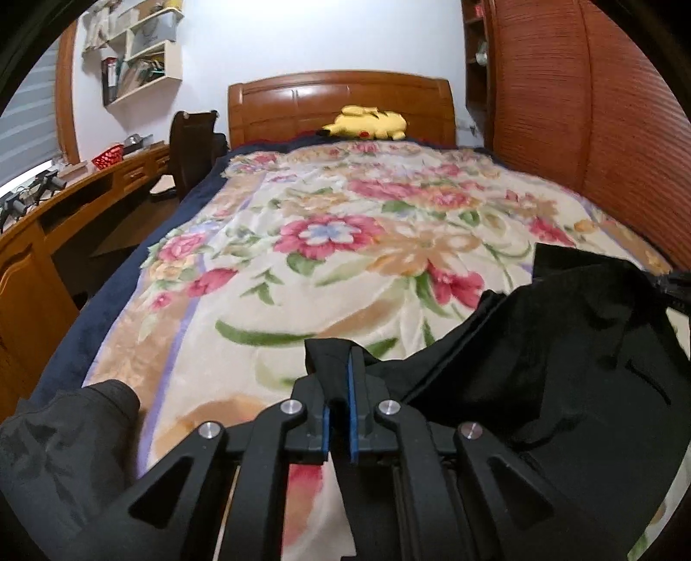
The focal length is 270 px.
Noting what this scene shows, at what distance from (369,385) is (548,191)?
0.96 metres

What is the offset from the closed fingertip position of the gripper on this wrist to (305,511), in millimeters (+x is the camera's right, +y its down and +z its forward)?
(-29, 136, 15)

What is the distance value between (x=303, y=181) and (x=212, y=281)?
1.874ft

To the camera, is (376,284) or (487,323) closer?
(487,323)

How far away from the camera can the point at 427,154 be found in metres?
1.17

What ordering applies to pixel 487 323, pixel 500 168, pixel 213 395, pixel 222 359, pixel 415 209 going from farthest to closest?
pixel 500 168 > pixel 415 209 > pixel 222 359 > pixel 213 395 > pixel 487 323

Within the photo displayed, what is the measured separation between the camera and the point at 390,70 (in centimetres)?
132.0

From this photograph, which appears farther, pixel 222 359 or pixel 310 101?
pixel 310 101

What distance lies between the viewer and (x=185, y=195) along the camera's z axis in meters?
0.87

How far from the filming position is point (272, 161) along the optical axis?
1.15 meters

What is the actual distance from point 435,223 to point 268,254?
1.147 ft

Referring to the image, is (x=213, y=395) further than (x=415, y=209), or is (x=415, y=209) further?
(x=415, y=209)

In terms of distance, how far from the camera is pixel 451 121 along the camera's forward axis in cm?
147.4

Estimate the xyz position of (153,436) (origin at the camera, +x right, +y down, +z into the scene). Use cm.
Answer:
(-18.8, 15.0, 18.1)

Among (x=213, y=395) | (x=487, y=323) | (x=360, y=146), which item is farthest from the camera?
(x=360, y=146)

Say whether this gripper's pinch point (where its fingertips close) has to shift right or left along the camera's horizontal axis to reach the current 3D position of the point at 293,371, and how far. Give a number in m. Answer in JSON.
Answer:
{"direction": "left", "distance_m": 0.051}

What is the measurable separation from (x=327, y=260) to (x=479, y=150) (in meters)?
1.47

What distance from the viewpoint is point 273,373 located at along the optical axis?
0.835 feet

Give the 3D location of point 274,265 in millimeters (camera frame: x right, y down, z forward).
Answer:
(-112, -34, 420)

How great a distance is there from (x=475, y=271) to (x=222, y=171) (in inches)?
46.52

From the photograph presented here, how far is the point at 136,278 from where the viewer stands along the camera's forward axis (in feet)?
1.34

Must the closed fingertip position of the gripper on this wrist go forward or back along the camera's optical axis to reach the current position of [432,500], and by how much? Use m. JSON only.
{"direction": "back", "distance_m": 0.088}

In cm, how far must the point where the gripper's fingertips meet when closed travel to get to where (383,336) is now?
17.0

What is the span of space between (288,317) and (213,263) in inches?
8.88

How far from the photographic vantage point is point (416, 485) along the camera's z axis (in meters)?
0.05

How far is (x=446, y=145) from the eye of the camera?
1.50 metres

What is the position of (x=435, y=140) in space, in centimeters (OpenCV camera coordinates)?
(62.3, -98.5, 151.2)
